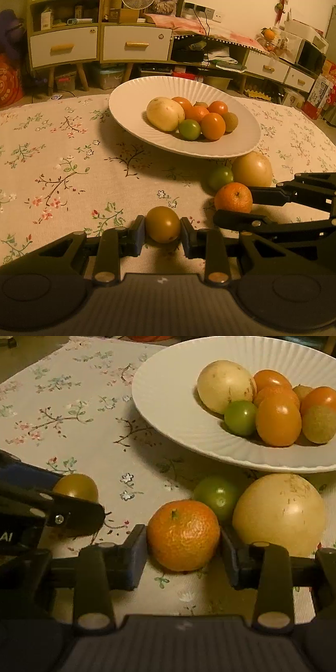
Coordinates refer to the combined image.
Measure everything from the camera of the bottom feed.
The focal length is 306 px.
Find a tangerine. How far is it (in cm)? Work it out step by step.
Location: (182, 534)
Opposite edges: (183, 499), (183, 572)
Span in pixels = 572 - 499 = 73 px
Actual span ~ 3.4 cm
Distance = focal length * actual span / span in pixels = 306 * 3.4 / 73 = 14.3 cm
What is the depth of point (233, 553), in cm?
10.7
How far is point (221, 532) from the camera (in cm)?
13.6
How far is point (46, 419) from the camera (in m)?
0.264
